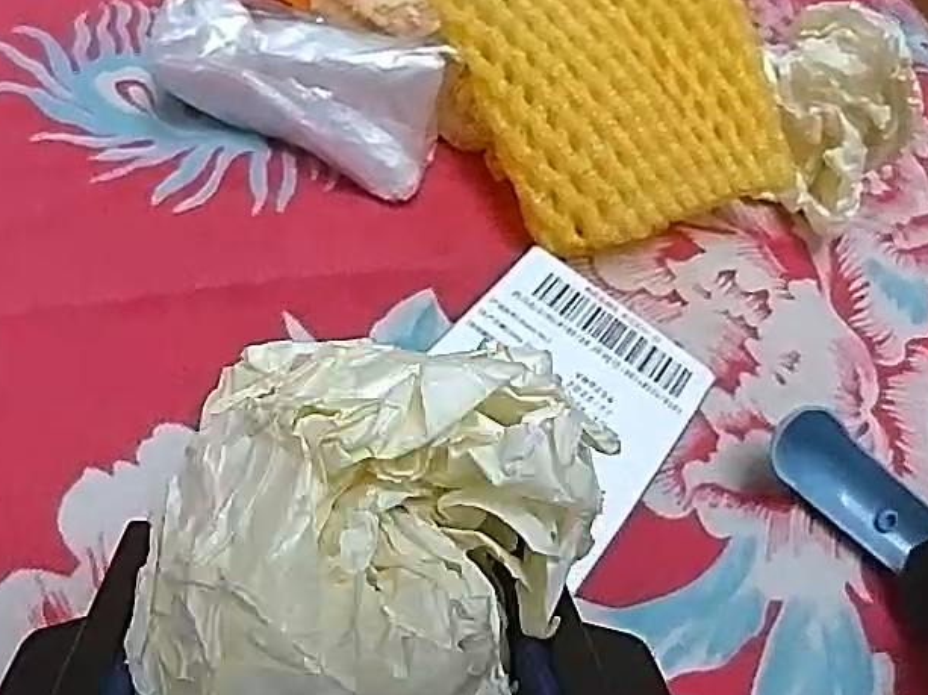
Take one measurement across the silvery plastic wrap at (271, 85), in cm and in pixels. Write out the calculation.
Physical size ≈ 7.1 cm
Edges: (145, 52), (433, 128)
Size in pixels = √((433 - 145)² + (128 - 52)²) = 298 px
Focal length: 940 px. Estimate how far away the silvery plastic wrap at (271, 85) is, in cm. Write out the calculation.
Distance = focal length · physical size / size in pixels = 940 · 7.1 / 298 = 22.4 cm
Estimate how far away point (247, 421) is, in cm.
10.3
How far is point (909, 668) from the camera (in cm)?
17.1
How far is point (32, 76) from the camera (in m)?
0.236
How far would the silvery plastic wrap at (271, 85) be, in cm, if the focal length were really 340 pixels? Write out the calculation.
Distance = focal length · physical size / size in pixels = 340 · 7.1 / 298 = 8.1 cm
